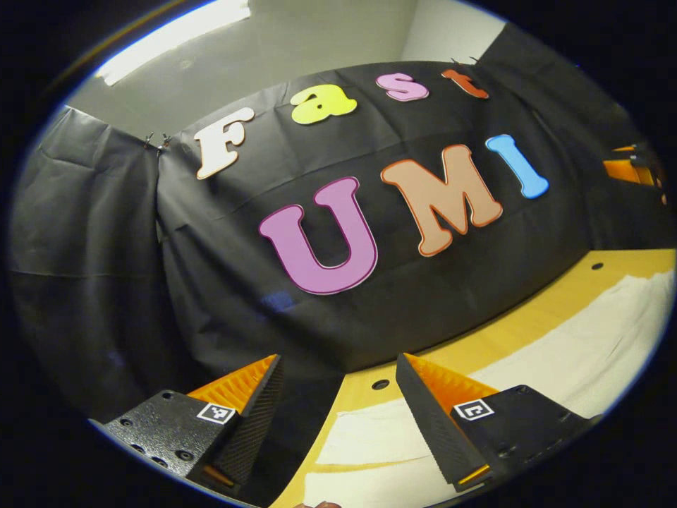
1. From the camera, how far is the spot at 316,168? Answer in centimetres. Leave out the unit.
60.0
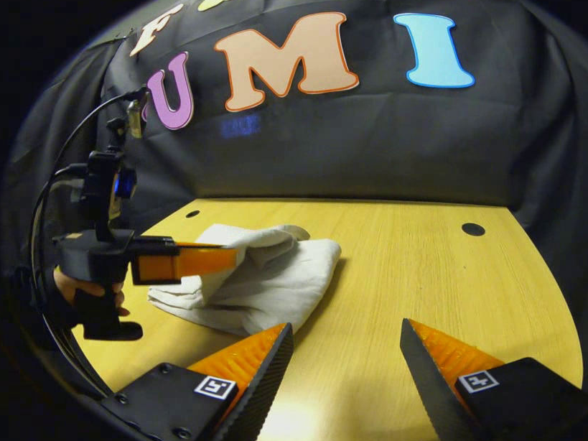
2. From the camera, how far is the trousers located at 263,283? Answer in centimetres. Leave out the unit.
33.0
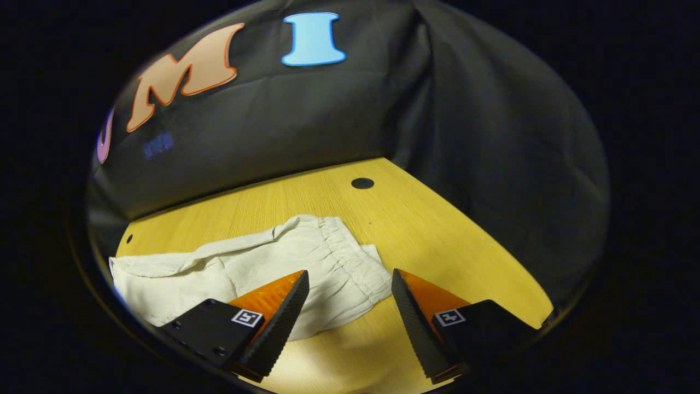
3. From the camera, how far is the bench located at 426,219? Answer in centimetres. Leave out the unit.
31.3
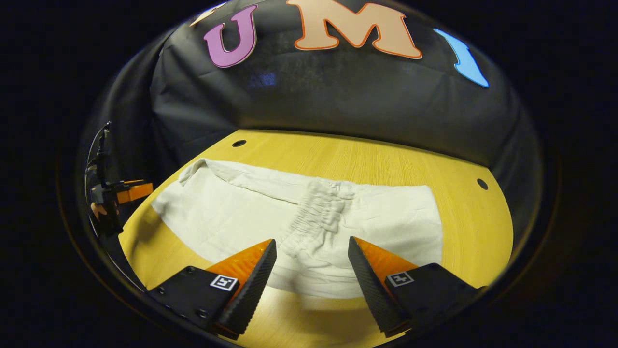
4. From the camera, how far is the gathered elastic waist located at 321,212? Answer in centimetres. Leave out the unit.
22.5
